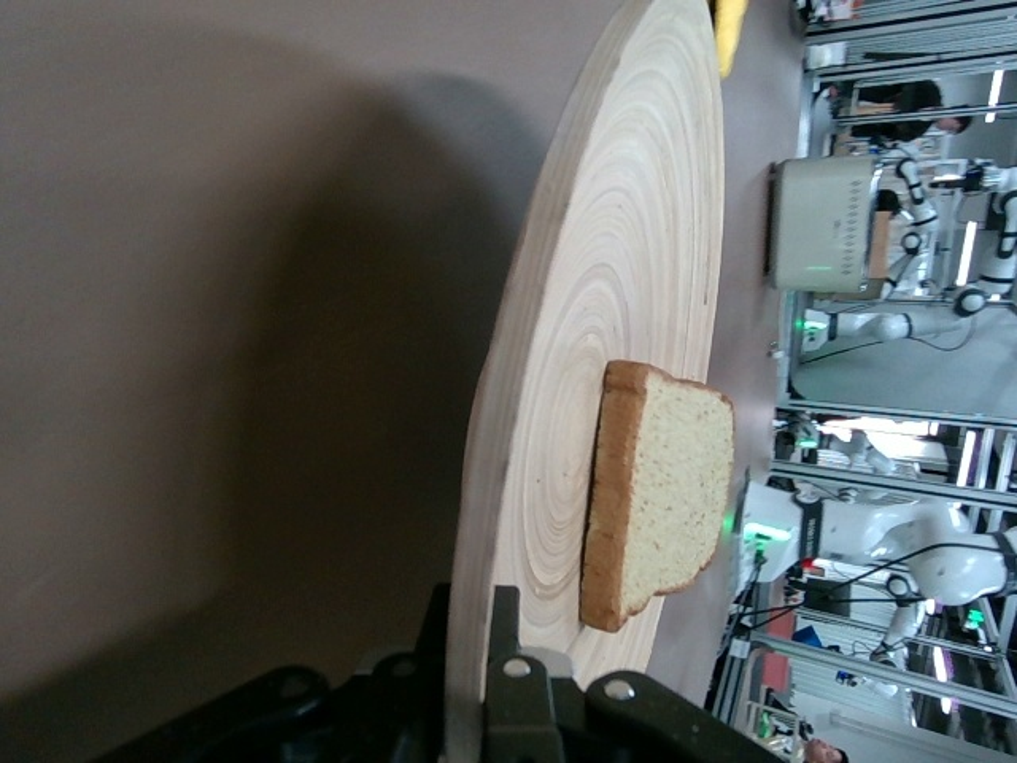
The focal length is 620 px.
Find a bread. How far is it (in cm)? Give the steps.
Position in the image: (665, 433)
Endpoints: (647, 603), (672, 377)
Apparent size = √((672 − 647)² + (603 − 377)²) = 227 px
True size ≈ 10.2 cm
Distance from the camera = focal length × true size / apparent size = 620 × 10.2 / 227 = 27.9 cm
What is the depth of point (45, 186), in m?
0.112
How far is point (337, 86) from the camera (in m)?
0.173
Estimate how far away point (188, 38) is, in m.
0.133
